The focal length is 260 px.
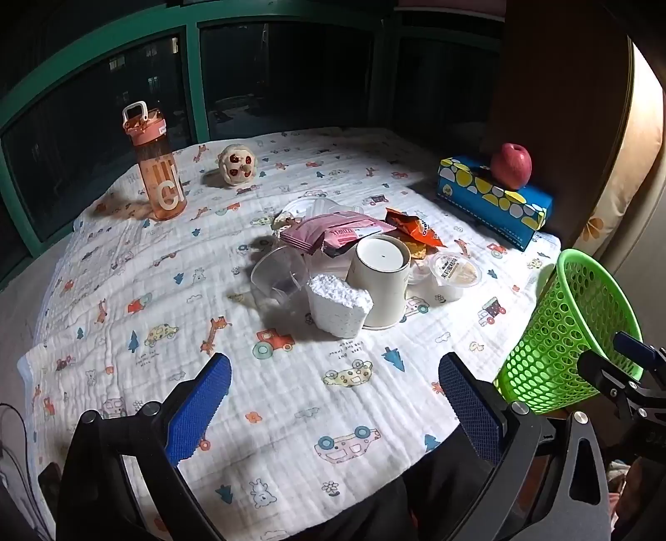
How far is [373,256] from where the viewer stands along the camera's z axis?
0.24 meters

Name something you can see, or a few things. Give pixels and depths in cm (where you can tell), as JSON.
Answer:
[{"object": "white paper cup", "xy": [380, 287], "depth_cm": 23.0}, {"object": "table cloth", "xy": [291, 395], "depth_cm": 22.3}, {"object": "orange water bottle", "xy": [156, 166]}, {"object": "pink wrapper", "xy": [334, 231], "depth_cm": 25.2}, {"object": "clear plastic cup", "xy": [279, 279]}, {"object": "small round toy", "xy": [237, 165], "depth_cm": 44.6}]

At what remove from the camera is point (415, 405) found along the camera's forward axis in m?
0.21

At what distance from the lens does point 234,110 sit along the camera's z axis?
547 millimetres

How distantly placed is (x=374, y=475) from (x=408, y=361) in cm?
12.0

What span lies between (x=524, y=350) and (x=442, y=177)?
363 mm

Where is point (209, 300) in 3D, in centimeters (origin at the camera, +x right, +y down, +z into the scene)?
(-15.2, 2.2, 29.3)

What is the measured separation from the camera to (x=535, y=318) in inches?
13.23

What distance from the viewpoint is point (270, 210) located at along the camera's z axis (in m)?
0.42

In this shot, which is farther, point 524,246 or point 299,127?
point 299,127

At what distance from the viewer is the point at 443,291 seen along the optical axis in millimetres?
301

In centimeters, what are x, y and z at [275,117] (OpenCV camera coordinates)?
(-16.7, -48.9, 63.0)

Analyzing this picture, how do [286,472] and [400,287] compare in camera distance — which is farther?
[400,287]

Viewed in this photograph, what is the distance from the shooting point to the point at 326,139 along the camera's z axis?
68.9cm

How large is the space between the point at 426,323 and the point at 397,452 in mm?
147

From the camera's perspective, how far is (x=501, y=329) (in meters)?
0.27

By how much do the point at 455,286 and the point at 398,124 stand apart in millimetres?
781
